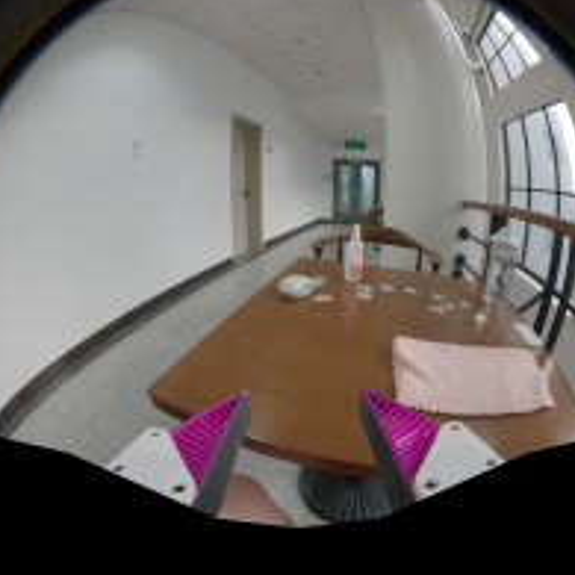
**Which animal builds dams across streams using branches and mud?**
The beaver

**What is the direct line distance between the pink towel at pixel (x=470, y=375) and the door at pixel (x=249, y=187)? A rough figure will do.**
roughly 4.1 metres

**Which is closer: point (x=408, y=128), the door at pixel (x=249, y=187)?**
point (x=408, y=128)

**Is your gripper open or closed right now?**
My gripper is open.

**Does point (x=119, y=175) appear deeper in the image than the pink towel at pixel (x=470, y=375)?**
yep

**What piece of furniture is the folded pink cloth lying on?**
The wooden table

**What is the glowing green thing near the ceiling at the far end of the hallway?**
It looks like a lit exit sign.

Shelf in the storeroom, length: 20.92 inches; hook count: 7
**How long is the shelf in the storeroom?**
The shelf in the storeroom is 20.92 inches long.

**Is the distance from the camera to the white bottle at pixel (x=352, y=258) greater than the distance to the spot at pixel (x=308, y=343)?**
yep

